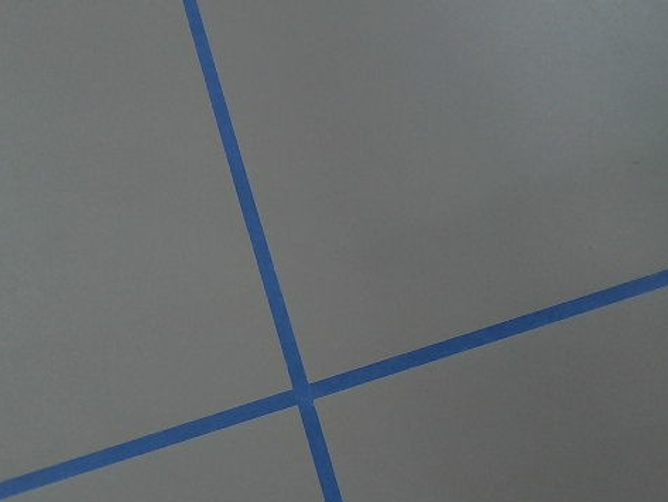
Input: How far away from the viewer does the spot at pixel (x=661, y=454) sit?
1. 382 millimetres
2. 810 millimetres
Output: 1. 382 millimetres
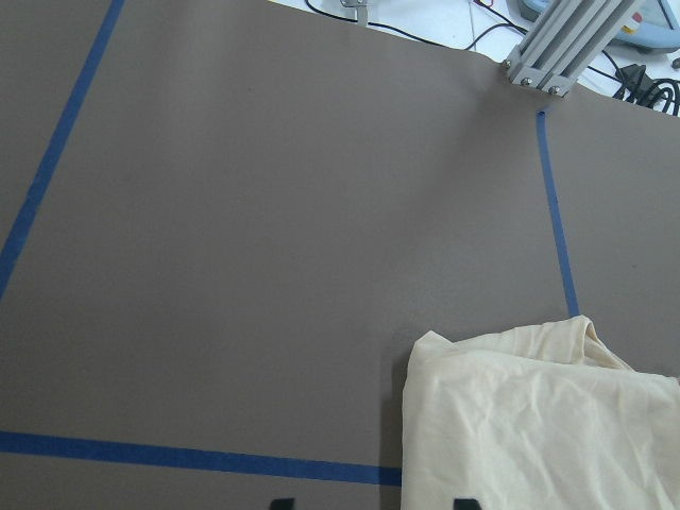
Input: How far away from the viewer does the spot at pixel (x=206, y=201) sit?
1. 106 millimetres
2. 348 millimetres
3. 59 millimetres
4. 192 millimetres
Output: 2. 348 millimetres
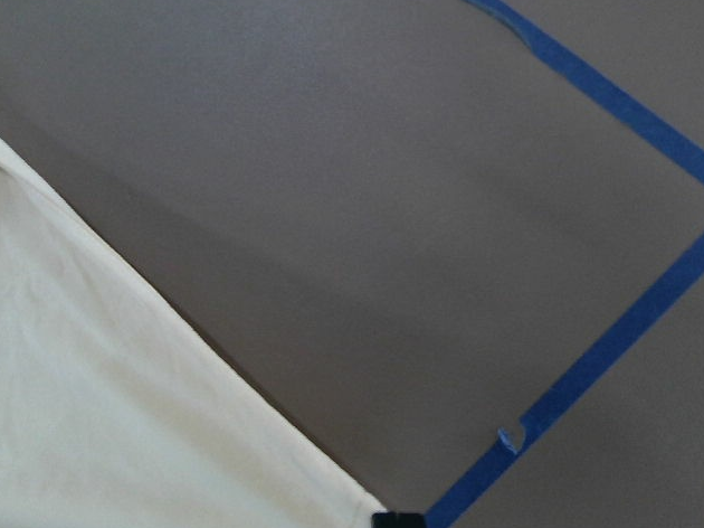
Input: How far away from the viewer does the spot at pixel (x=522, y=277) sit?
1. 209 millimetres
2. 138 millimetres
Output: 1. 209 millimetres
